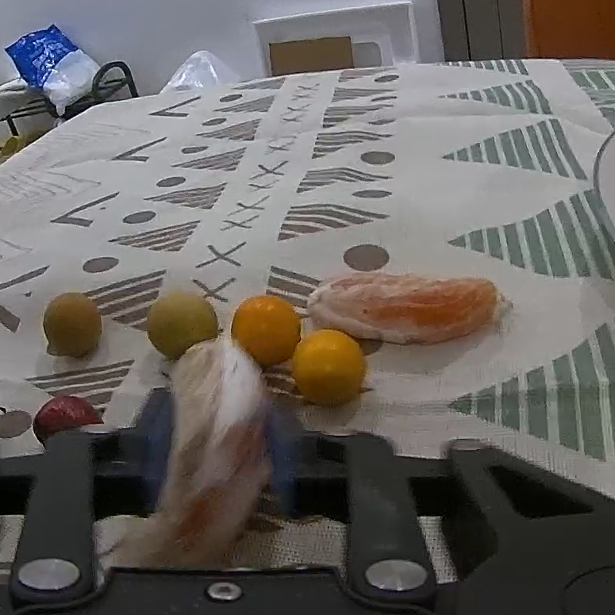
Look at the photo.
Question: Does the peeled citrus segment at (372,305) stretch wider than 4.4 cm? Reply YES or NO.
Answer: NO

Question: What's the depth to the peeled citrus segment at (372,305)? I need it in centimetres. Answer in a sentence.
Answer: Its depth is about 19.9 cm.

